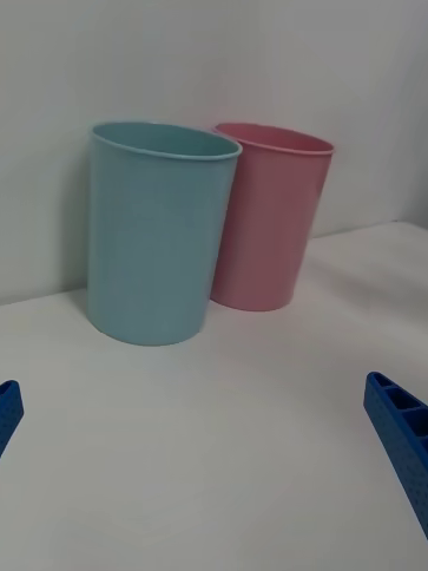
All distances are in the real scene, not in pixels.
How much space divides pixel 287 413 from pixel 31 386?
24.2 centimetres

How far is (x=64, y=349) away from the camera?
0.49 meters

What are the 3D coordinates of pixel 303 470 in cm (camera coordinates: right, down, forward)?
(7.3, 15.1, 39.1)

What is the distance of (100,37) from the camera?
0.49 meters

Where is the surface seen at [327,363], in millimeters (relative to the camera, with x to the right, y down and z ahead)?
(127, 88, 533)

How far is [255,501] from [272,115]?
541mm

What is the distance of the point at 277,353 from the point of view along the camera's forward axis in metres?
0.54

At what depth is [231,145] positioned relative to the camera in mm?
516

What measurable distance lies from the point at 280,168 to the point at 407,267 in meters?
0.41

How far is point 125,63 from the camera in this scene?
0.52 m

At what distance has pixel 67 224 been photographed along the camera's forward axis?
56.6cm

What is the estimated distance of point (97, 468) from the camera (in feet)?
1.19

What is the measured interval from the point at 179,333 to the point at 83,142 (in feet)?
0.81

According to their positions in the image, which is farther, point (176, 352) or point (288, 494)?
point (176, 352)

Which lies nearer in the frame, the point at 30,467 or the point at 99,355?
the point at 30,467

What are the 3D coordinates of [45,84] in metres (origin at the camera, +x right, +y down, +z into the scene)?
(-0.180, -0.215, 0.477)

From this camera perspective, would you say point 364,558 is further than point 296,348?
No

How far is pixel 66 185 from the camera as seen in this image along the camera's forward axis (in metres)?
0.54

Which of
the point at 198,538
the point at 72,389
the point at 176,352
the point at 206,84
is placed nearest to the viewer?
the point at 198,538

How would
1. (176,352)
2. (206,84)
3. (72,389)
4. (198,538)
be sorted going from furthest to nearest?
(206,84)
(176,352)
(72,389)
(198,538)

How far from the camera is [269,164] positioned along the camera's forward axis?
53.2 centimetres

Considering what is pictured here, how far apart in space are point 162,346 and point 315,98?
18.88 inches

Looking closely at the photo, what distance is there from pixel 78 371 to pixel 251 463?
190 mm
